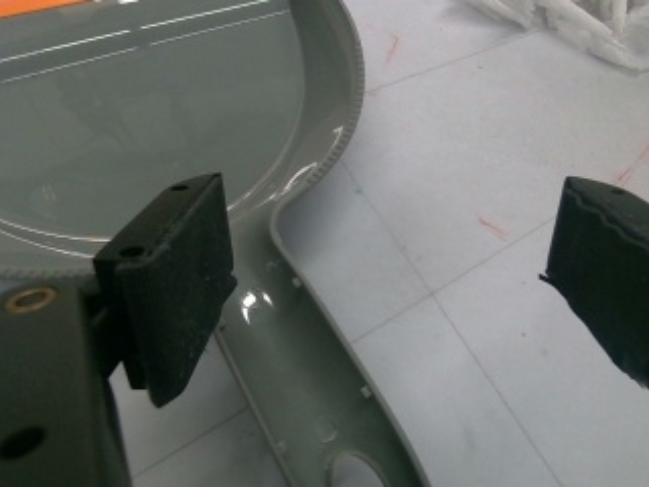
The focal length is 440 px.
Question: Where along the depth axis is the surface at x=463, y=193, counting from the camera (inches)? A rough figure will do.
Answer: I'd say 7 inches.

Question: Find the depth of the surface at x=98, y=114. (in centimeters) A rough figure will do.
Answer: Its depth is about 18 centimeters.

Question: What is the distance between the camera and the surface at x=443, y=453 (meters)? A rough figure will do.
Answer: 0.14 meters, roughly.

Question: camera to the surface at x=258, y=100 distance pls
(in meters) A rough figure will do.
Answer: Somewhere near 0.19 meters.

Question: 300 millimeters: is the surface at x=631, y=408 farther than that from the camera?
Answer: no

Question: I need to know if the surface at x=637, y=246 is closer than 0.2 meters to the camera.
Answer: yes

